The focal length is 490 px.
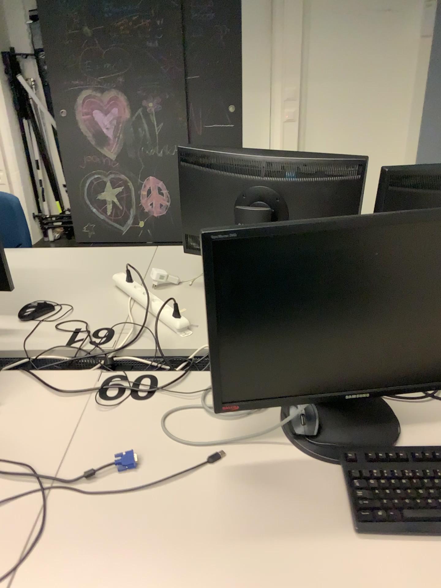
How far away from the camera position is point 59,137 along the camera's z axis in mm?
3984

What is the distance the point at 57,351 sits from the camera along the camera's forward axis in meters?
1.38

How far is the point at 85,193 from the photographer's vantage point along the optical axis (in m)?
4.06

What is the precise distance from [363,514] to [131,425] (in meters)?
0.51

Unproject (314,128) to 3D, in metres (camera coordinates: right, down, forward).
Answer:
(0.72, -1.21, 3.70)

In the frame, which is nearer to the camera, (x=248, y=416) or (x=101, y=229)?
(x=248, y=416)

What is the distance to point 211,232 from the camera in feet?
2.62

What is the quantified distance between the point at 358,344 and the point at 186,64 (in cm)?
323

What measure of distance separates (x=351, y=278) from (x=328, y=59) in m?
3.14

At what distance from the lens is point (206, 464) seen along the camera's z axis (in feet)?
3.16

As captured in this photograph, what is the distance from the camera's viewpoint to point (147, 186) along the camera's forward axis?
394 centimetres

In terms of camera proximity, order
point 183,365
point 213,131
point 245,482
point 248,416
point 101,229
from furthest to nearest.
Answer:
point 101,229, point 213,131, point 183,365, point 248,416, point 245,482

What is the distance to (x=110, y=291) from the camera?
1688 mm

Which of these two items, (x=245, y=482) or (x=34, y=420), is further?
(x=34, y=420)

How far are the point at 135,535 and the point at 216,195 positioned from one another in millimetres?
960

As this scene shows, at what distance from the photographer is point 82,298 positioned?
5.41 ft

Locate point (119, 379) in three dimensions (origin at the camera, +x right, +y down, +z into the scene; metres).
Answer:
(-0.25, 0.23, 1.23)

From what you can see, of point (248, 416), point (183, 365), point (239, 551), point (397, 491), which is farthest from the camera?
point (183, 365)

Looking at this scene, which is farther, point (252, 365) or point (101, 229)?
point (101, 229)

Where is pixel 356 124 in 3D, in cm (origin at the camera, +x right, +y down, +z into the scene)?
(102, -122, 365)

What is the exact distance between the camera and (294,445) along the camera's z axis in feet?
3.27

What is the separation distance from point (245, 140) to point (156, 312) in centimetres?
266

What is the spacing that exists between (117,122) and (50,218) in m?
1.09
